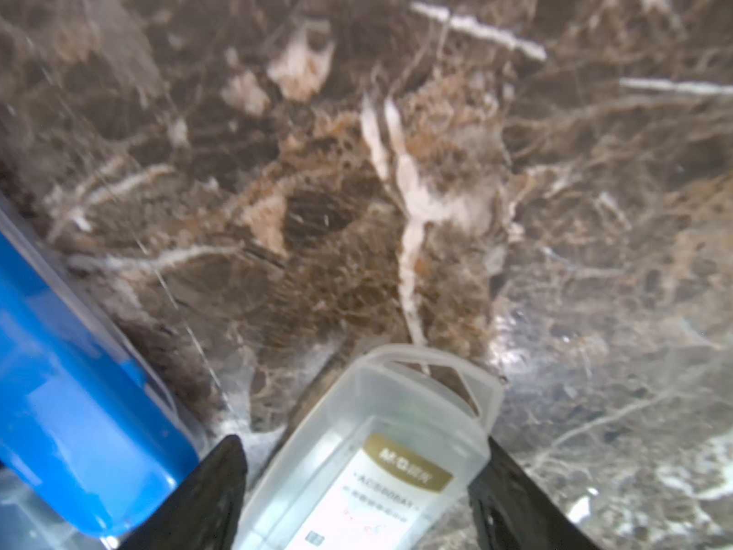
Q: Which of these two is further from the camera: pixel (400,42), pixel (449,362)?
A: pixel (449,362)
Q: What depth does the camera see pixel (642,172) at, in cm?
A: 7.3
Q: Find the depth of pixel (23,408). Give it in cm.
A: 8.2
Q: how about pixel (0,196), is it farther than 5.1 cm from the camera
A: yep
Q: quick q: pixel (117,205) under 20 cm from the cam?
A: yep
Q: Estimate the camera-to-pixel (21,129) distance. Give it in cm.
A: 7.7
